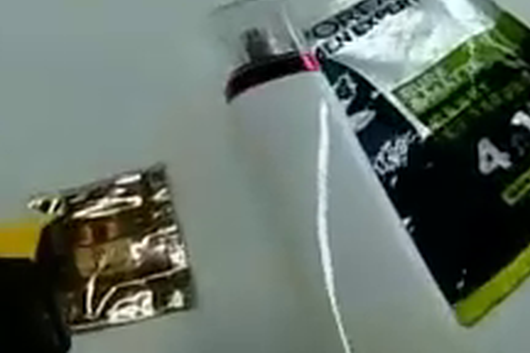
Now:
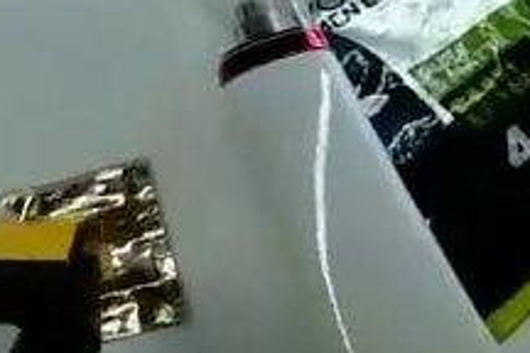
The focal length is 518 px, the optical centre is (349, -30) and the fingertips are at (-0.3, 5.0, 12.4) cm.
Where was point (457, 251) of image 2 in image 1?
[430, 248]
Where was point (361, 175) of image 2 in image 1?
[346, 181]
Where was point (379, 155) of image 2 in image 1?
[362, 164]
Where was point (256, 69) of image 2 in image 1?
[256, 87]
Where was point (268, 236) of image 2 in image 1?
[266, 232]
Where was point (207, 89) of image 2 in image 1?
[213, 105]
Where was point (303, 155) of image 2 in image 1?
[299, 163]
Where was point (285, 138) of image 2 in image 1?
[284, 149]
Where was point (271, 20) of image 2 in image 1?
[271, 46]
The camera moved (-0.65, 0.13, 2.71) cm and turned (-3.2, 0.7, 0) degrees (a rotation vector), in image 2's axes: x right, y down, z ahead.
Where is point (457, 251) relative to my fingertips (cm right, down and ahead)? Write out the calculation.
Same point in image 1: (430, 248)
Lens distortion: significant, but it mostly cancels in the depth
Corrected for the turn = (430, 248) rotated by (3.2, -0.7, 0) degrees = (421, 211)
Shift in y = 211 - 251 = -40 px
Pixels from centre = 211 - (-30) = 241 px
Depth = (focal length · move down - pixels from centre · move ahead) / shift = (518 · 0.13 - 241 · 2.71) / (-40) = (67.34 - 653.11) / (-40) = -585.77 / (-40) = 14.6 cm
Right of the camera ≈ 3.5 cm
Down from the camera ≈ 9.0 cm
Offset = (right, down, depth) - fingertips = (3.5, 9.0, 14.6) - (-0.3, 5.0, 12.4) = (3.8, 4.0, 2.2) cm
Would the fingertips close on that exact spot? no
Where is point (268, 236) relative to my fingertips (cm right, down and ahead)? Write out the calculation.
Same point in image 1: (266, 232)
Lens distortion: significant, but it mostly cancels in the depth
Corrected for the turn = (266, 232) rotated by (3.2, -0.7, 0) degrees = (262, 197)
Shift in y = 197 - 236 = -39 px
Pixels from centre = 197 - (-30) = 227 px
Depth = (focal length · move down - pixels from centre · move ahead) / shift = (518 · 0.13 - 227 · 2.71) / (-39) = (67.34 - 615.17) / (-39) = -547.83 / (-39) = 14.0 cm
Right of the camera ≈ -2.5 cm
Down from the camera ≈ 8.0 cm
Offset = (right, down, depth) - fingertips = (-2.5, 8.0, 14.0) - (-0.3, 5.0, 12.4) = (-2.2, 3.0, 1.6) cm
Would the fingertips close on that exact spot? no
